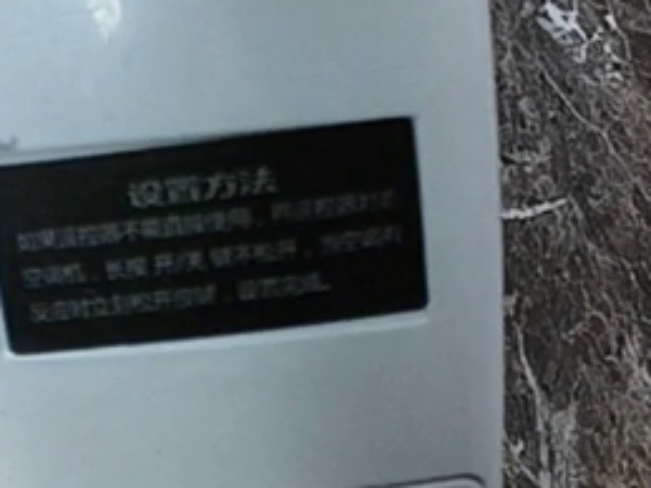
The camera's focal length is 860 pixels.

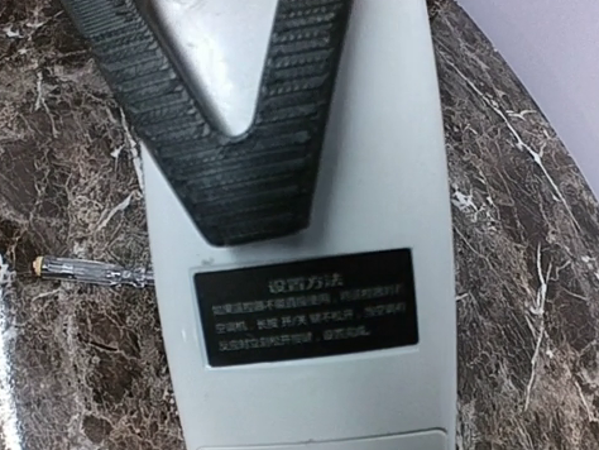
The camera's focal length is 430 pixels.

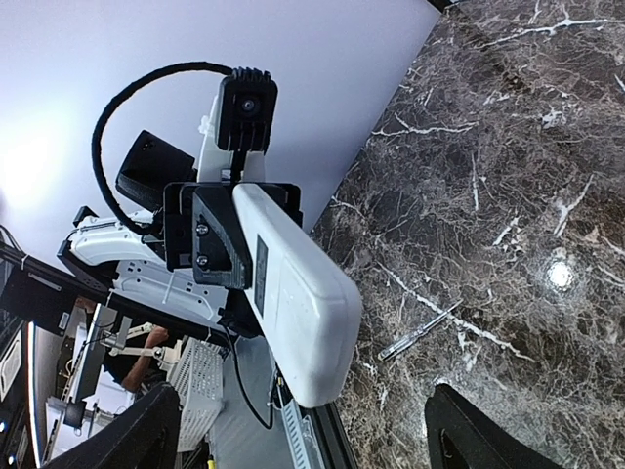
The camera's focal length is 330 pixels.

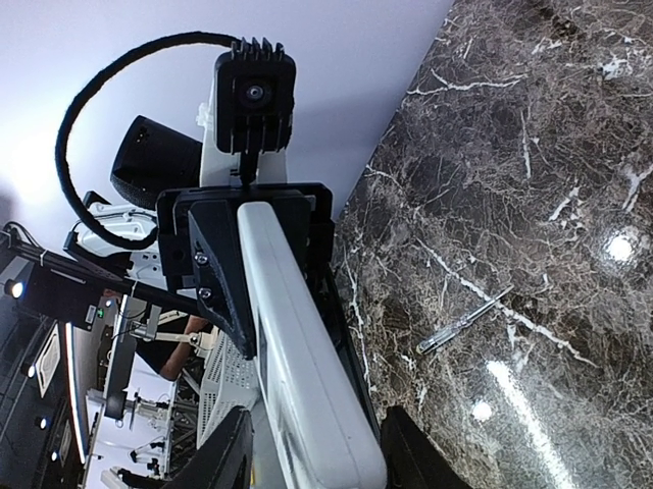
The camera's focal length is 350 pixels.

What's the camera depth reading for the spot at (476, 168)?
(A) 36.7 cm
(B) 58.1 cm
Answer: (A) 36.7 cm
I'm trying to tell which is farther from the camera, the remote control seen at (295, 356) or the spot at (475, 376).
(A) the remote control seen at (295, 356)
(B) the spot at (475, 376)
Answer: (B) the spot at (475, 376)
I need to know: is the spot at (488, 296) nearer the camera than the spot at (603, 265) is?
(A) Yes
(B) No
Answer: (B) No
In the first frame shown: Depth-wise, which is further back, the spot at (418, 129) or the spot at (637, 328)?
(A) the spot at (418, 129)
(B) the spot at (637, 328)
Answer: (B) the spot at (637, 328)
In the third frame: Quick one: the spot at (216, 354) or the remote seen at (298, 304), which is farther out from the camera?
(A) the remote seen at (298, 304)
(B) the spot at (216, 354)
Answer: (B) the spot at (216, 354)
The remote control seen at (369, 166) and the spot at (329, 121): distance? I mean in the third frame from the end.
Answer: 1.0 cm
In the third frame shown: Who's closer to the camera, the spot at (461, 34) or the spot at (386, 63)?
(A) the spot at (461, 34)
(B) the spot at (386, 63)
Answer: (A) the spot at (461, 34)
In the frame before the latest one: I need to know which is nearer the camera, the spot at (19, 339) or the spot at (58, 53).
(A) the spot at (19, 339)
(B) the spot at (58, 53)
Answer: (B) the spot at (58, 53)
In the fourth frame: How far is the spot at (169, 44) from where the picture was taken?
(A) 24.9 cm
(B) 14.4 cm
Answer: (B) 14.4 cm
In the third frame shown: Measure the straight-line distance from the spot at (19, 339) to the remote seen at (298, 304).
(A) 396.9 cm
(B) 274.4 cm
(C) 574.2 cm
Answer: (C) 574.2 cm
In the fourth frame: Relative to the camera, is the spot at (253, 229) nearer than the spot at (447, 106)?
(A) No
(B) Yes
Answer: (B) Yes
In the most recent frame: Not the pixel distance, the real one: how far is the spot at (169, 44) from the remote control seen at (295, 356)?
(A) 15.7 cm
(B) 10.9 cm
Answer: (A) 15.7 cm
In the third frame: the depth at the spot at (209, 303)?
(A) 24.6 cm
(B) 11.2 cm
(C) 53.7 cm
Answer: (C) 53.7 cm
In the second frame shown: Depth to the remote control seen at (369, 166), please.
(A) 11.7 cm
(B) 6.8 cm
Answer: (B) 6.8 cm
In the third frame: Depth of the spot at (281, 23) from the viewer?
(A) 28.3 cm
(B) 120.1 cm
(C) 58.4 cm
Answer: (C) 58.4 cm
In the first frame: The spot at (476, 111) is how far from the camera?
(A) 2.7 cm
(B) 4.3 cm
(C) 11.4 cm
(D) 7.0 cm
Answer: (D) 7.0 cm
